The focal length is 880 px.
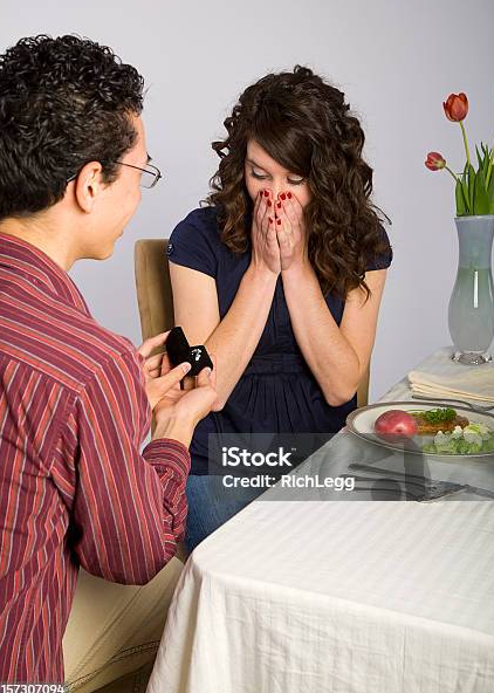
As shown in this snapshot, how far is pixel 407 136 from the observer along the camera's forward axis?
3441mm

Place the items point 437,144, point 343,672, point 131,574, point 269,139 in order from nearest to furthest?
point 343,672 < point 131,574 < point 269,139 < point 437,144

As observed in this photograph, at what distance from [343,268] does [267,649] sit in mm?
1066

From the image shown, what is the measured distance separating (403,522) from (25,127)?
1.96 feet

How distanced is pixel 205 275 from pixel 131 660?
808 mm

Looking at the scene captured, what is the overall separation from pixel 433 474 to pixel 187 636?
399mm

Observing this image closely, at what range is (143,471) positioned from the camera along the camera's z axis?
930 mm

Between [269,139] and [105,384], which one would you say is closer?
[105,384]

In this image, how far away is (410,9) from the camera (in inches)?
132

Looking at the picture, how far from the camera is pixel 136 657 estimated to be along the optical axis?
4.03 ft

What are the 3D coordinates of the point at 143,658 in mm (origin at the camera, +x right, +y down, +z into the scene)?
(-147, 441, 1239)

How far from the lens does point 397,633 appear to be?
31.2 inches

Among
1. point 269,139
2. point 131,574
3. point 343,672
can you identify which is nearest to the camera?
point 343,672

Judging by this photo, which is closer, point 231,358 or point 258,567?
point 258,567

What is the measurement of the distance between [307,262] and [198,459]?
47cm

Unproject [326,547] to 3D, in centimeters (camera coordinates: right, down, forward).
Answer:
(8, 21, 94)

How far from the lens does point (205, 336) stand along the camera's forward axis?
175cm

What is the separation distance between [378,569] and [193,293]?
37.8 inches

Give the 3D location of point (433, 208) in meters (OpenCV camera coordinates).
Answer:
(0.75, -0.56, 3.54)

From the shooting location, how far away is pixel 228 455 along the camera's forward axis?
180cm

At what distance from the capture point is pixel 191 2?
2.86 metres

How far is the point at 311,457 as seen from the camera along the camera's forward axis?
3.95 feet

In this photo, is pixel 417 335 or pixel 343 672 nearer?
pixel 343 672
